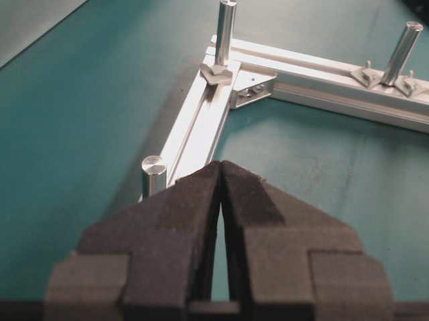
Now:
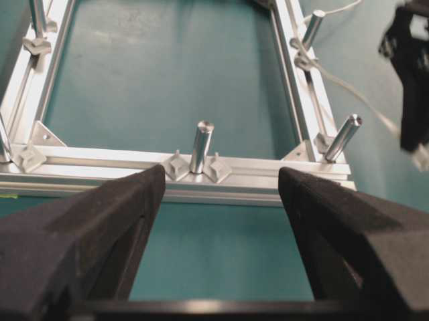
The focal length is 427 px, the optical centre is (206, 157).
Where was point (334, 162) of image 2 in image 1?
out of view
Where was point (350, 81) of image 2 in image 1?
out of view
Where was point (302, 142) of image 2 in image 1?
out of view
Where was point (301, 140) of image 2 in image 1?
out of view
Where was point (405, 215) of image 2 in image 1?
on the gripper
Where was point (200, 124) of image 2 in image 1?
out of view
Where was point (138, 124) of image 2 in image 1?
out of view
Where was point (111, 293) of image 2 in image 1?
on the gripper
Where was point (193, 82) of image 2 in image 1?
out of view
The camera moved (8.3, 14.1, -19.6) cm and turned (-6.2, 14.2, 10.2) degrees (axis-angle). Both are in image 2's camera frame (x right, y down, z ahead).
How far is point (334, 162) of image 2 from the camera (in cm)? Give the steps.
Match in image 1: out of view, so can't triangulate
Estimated depth: about 38.3 cm
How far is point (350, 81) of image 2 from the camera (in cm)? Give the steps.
Match in image 1: out of view, so can't triangulate
Estimated depth: about 50.8 cm
